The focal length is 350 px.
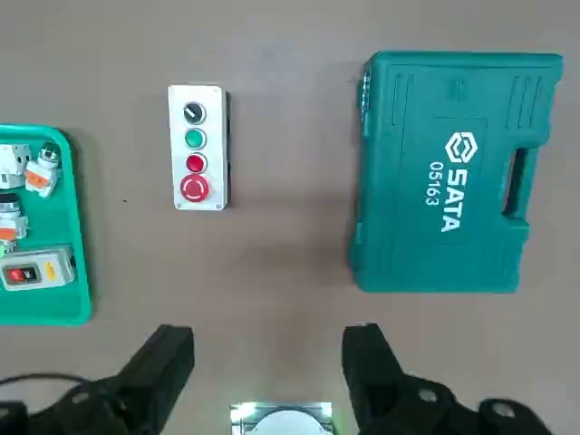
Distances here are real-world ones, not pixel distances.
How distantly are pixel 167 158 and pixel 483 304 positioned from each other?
60.0 centimetres

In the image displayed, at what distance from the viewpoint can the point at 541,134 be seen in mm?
478

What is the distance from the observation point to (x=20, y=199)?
564 mm

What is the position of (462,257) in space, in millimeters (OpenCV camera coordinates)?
(254, 55, 521)

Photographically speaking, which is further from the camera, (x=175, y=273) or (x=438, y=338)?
(x=438, y=338)

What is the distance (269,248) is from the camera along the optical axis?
0.594 m

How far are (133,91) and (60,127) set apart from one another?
0.429 feet

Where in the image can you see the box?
(198,148)

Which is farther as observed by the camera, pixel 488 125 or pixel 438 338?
pixel 438 338

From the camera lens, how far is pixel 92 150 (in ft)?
1.798

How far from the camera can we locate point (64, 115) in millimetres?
533

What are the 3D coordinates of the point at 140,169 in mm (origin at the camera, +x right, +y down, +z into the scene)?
(-242, -82, 556)

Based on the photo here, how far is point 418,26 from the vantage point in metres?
0.501

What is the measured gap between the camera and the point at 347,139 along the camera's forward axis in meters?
0.543

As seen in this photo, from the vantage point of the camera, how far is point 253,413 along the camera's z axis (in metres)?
0.687

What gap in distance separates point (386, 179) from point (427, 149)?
0.068 metres

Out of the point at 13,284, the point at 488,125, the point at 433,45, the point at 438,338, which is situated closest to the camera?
the point at 488,125

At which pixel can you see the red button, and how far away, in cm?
[194, 188], 47.9 cm

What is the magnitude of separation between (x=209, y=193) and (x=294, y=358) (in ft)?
1.169
